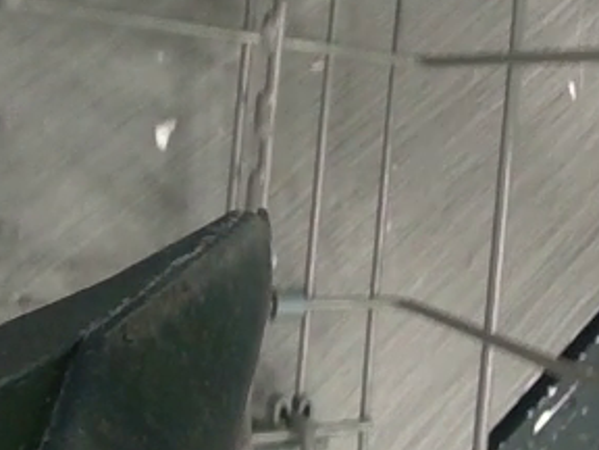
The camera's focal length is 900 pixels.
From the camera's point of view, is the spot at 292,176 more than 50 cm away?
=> nope
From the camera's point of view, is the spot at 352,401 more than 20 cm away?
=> yep
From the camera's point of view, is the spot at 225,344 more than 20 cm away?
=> nope
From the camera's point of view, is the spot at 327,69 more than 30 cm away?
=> yep
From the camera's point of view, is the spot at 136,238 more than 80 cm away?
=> nope
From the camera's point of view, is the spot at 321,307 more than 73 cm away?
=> nope
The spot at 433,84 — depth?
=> The depth is 37.5 cm.
